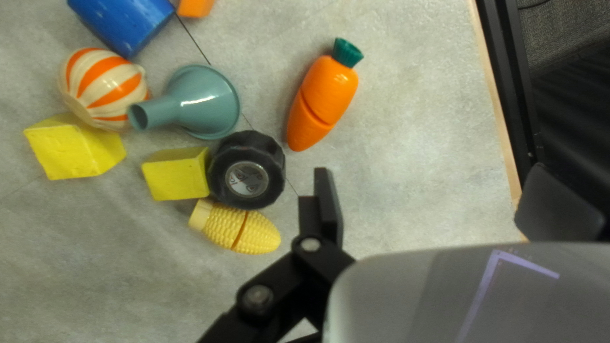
Distance from camera: which is greater, the teal funnel at pixel (197, 102) or the point at (265, 131)? Return JSON. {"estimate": "point at (265, 131)"}
From where this photo was taken, how far away is the black wheel at pixel (247, 171) (centimetres)? Return JSON. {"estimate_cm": 24.5}
Could you tell me how far apart the carrot at pixel (323, 98) and the teal funnel at pixel (197, 102) really are (centimetres)? Return JSON. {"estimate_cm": 8.0}
What's nearer the camera in this picture, the point at (436, 224) or the point at (141, 18)? Return JSON. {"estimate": "point at (141, 18)"}
I'm trying to tell which is farther from the camera, the point at (538, 258) or the striped ball at pixel (102, 89). Return JSON. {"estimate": "striped ball at pixel (102, 89)"}
